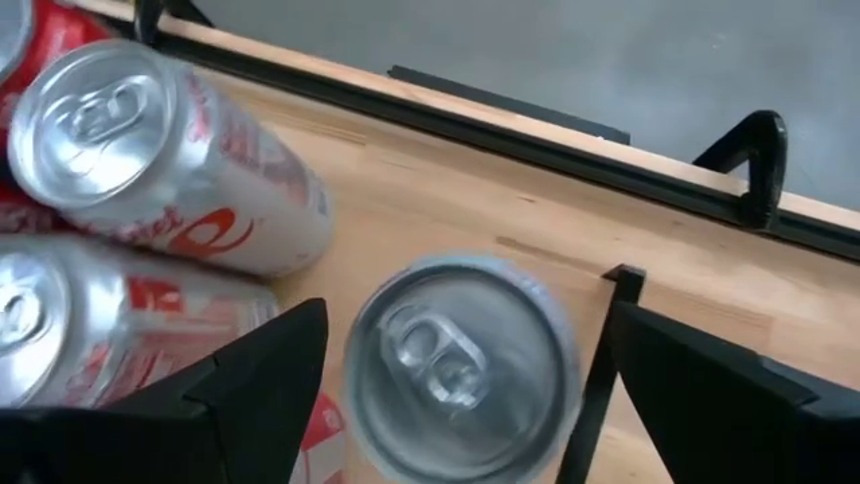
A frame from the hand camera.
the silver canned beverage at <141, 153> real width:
56 millimeters.
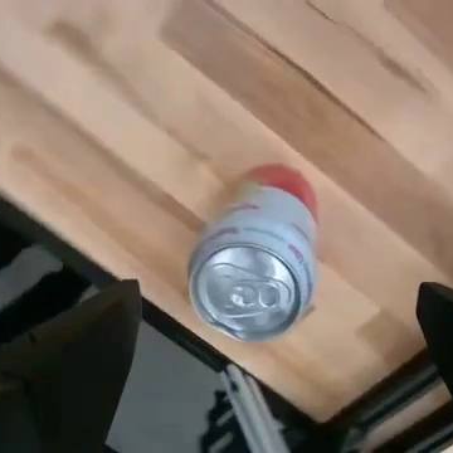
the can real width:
58 millimeters.
